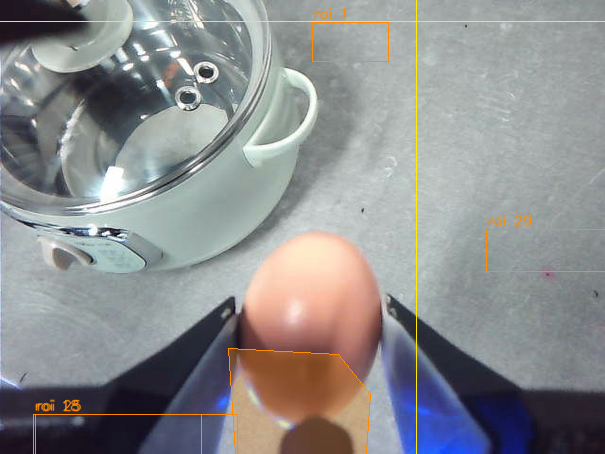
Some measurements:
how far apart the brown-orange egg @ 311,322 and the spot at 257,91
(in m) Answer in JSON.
{"value_m": 0.217}
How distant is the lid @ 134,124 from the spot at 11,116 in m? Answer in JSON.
{"value_m": 0.108}
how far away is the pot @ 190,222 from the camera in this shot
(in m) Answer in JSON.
{"value_m": 0.308}
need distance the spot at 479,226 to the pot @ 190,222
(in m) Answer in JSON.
{"value_m": 0.242}
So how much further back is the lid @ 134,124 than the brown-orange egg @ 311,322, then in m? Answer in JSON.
{"value_m": 0.333}
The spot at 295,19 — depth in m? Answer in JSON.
{"value_m": 0.498}
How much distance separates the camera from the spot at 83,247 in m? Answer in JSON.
{"value_m": 0.306}
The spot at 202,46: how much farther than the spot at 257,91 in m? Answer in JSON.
{"value_m": 0.099}
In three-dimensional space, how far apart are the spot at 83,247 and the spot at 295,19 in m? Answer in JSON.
{"value_m": 0.351}
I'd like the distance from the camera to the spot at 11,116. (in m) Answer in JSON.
{"value_m": 0.360}
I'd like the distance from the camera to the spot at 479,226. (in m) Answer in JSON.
{"value_m": 0.372}
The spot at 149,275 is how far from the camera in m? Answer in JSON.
{"value_m": 0.393}
